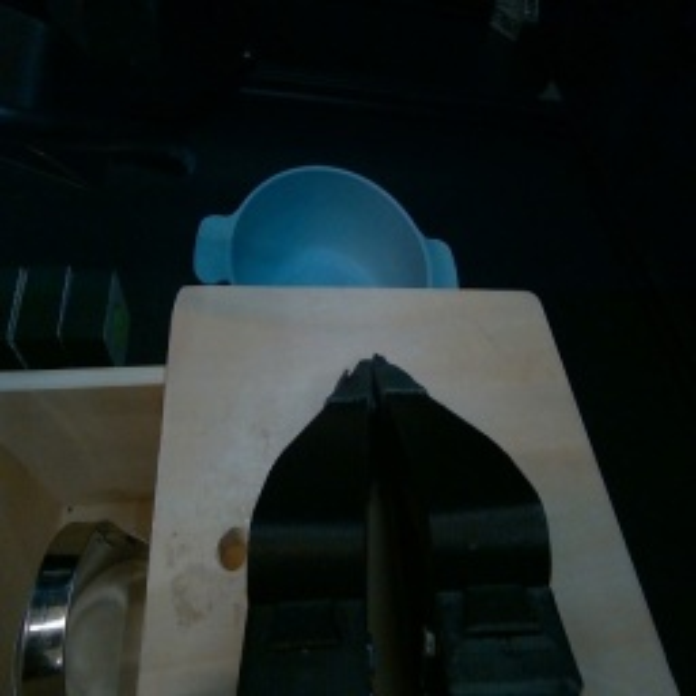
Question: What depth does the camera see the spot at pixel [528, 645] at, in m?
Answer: approx. 0.065 m

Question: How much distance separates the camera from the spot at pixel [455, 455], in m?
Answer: approx. 0.089 m

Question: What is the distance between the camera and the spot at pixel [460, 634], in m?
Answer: approx. 0.067 m

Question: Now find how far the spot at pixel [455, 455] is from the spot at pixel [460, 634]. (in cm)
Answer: approx. 2.8 cm

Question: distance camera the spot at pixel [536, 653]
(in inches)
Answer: approx. 2.5 in

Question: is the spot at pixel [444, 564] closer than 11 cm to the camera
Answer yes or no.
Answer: yes

